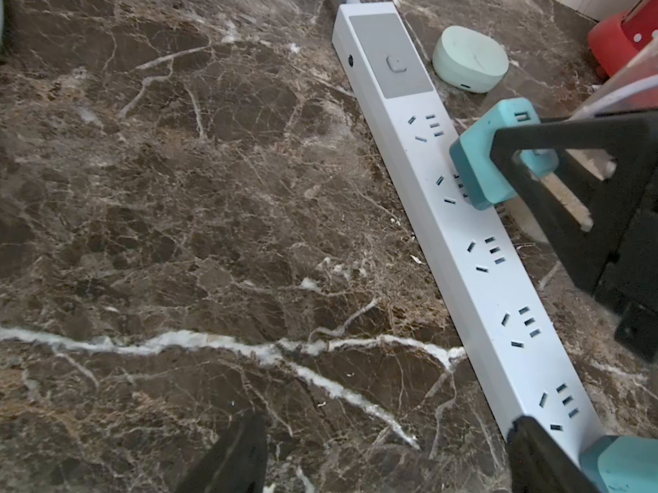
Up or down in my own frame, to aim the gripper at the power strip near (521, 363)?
down
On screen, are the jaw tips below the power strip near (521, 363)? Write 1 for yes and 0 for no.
1
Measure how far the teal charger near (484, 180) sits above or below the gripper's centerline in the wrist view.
up by 1.7 centimetres
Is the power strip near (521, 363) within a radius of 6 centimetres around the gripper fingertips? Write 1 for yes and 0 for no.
0
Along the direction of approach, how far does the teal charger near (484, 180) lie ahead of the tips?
12.6 centimetres
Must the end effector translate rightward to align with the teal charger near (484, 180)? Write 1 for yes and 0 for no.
1
